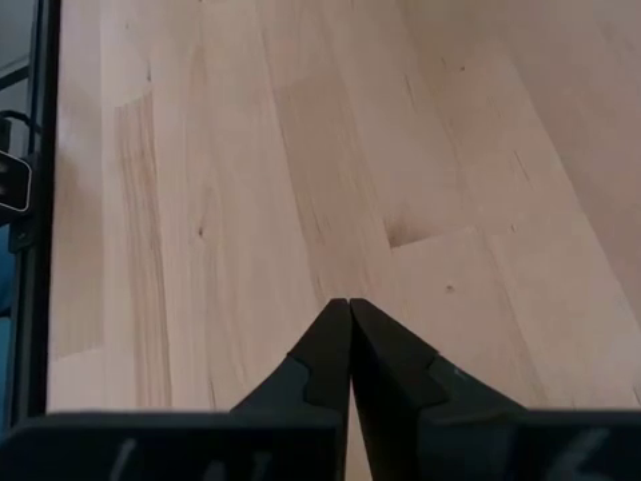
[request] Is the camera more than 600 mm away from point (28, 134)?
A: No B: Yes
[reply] A
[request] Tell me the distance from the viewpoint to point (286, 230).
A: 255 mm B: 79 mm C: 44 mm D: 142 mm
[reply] A
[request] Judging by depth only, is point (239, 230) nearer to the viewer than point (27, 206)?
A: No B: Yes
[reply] B
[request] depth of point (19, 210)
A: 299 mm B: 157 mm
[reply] A
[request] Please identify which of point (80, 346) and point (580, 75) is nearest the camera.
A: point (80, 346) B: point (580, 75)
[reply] B
